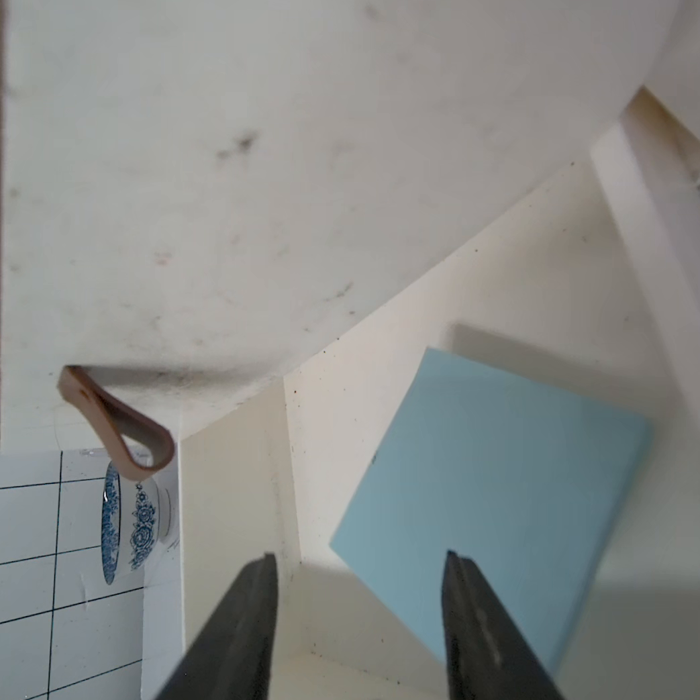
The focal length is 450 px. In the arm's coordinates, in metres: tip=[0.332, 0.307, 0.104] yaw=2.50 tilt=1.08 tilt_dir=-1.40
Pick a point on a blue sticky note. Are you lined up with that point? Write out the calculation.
Blue sticky note: pixel (491, 503)
Where the gripper would land, going straight down: (534, 540)
Offset right in the picture ≈ -0.013 m
Offset up in the picture ≈ 0.008 m
Picture right, in the arm's axes = (cos(yaw), sin(yaw)) = (cos(2.50), sin(2.50)) = (-0.801, 0.598)
Picture up, in the arm's axes = (-sin(yaw), cos(yaw)) = (-0.598, -0.801)
Move = offset right * picture right + offset up * picture up = -0.013 * (-0.801, 0.598) + 0.008 * (-0.598, -0.801) = (0.006, -0.014) m
Goal = tip + move = (0.332, 0.307) + (0.006, -0.014) = (0.338, 0.293) m
Distance to move = sqrt(0.006^2 + (-0.014)^2) = 0.015 m
Lined up (within 0.02 m)? 0.015 < 0.02, so yes
